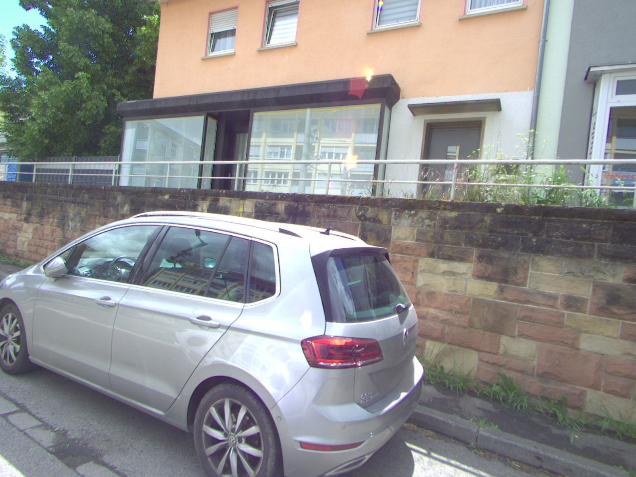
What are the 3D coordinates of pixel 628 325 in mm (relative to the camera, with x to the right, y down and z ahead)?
(2660, 722, 3383)

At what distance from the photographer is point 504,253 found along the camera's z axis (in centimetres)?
384

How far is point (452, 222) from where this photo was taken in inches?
163

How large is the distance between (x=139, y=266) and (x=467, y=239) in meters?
3.09

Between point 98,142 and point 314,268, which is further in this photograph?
point 98,142

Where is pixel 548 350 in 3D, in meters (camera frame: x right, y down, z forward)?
(2.14, 1.00, 3.65)

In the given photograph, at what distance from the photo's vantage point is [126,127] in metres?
12.0

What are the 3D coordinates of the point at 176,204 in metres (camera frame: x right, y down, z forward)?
(-2.27, -0.52, 6.26)

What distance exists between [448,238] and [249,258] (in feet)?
8.14

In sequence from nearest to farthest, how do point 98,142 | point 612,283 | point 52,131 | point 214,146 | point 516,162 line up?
1. point 612,283
2. point 516,162
3. point 214,146
4. point 52,131
5. point 98,142

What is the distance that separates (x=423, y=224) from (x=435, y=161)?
701 millimetres

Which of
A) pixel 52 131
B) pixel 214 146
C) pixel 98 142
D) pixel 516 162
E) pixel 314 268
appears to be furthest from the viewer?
pixel 98 142

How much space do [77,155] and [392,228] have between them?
14.0m

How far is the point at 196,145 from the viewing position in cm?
1075

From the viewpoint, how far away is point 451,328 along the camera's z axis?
410 centimetres

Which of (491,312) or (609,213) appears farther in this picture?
(491,312)

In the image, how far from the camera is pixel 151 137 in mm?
11770

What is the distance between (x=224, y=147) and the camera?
1087 cm

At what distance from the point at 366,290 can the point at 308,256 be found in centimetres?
44

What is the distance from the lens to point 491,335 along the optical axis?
3.90 metres

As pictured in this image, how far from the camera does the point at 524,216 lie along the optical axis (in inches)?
151

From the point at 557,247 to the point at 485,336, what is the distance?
105 centimetres

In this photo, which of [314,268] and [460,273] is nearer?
[314,268]
